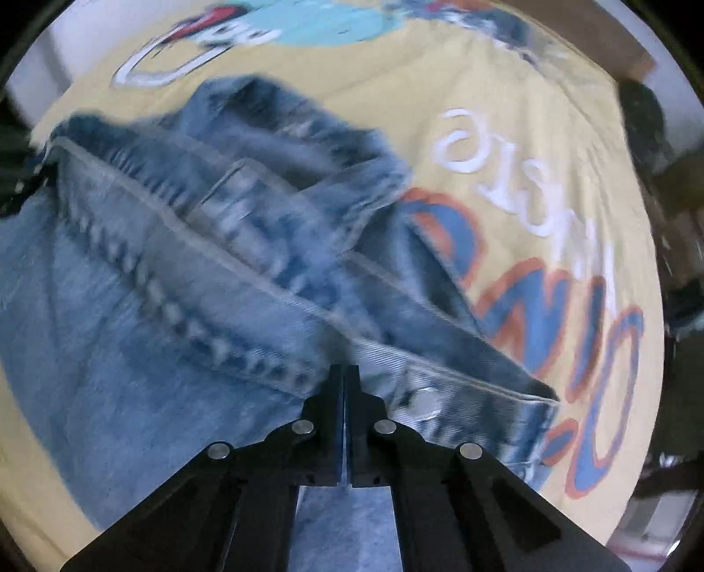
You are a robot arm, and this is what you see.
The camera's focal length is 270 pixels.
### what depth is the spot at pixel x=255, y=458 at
Somewhere near 2.4 inches.

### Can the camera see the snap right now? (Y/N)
Y

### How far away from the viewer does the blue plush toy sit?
I can't answer that: there isn't a blue plush toy in the photo.

